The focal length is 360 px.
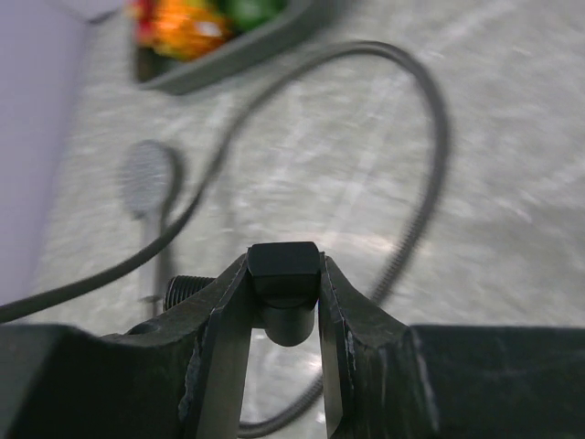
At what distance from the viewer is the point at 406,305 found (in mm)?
333

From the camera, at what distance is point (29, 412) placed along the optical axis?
0.096 feet

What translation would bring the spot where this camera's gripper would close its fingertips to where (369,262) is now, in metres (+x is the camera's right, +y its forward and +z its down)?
(0.076, 0.211, 0.026)

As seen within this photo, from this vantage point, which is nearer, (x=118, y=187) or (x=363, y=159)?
(x=363, y=159)

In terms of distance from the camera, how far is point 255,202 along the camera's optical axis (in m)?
0.456

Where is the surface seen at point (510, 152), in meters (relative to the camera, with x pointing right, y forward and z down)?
(0.185, 0.312, -0.057)

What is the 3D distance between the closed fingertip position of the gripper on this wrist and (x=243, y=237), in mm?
313

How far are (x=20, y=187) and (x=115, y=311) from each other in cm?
39.1

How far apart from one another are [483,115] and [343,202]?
15.7cm

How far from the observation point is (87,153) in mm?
722

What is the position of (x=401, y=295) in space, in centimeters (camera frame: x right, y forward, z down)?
(9.6, 33.7, 7.3)

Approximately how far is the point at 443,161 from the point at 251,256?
0.899ft

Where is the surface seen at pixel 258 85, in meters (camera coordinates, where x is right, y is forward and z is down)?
(-0.057, 0.496, -0.183)

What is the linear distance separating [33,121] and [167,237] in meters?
0.498

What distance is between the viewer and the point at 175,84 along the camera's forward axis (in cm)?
53.0

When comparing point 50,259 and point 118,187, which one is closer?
point 118,187

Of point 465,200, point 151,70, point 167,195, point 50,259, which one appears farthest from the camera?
point 50,259

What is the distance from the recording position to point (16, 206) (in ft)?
2.391

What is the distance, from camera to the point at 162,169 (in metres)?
0.527

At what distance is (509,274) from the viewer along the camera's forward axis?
0.294 m

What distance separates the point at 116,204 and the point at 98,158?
134mm

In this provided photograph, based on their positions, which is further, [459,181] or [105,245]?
[105,245]

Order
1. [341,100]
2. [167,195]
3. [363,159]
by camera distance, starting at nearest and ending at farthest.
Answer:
[363,159] < [341,100] < [167,195]

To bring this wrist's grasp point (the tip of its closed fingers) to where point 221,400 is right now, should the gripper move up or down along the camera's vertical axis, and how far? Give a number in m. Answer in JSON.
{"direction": "down", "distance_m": 0.022}

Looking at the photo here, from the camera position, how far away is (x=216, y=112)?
0.532 metres

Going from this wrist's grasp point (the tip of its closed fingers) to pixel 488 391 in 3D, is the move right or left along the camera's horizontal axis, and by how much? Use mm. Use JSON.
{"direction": "right", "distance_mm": 21}

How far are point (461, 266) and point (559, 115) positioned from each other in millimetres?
150
